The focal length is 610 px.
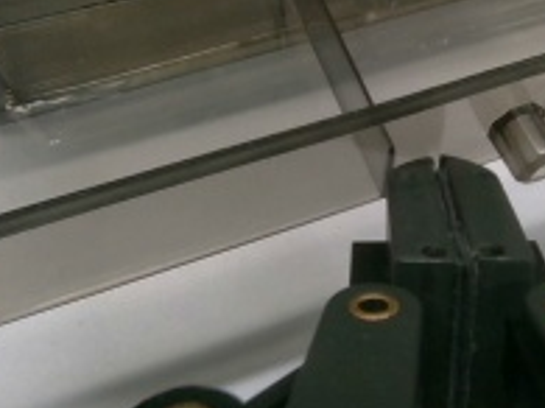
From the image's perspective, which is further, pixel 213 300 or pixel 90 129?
pixel 90 129

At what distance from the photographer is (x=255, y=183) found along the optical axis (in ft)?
0.315

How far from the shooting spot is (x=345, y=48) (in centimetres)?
16.3

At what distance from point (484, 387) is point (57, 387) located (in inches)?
3.69

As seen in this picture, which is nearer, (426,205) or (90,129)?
(426,205)

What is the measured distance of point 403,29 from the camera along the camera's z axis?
174 mm

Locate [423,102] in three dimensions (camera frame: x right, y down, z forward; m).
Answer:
(0.024, -0.016, 0.091)

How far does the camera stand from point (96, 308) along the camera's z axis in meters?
0.145

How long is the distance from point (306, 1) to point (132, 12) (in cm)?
4.4

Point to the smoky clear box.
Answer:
(132,48)

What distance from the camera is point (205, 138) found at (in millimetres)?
163

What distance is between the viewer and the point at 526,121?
9.7 cm

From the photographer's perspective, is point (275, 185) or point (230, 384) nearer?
point (275, 185)

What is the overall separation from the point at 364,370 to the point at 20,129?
0.138m

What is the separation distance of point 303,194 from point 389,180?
13 mm

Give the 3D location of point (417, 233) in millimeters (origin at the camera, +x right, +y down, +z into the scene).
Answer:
(20, 4, 82)

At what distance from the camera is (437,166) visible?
0.094 m

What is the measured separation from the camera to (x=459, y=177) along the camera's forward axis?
9.1 centimetres
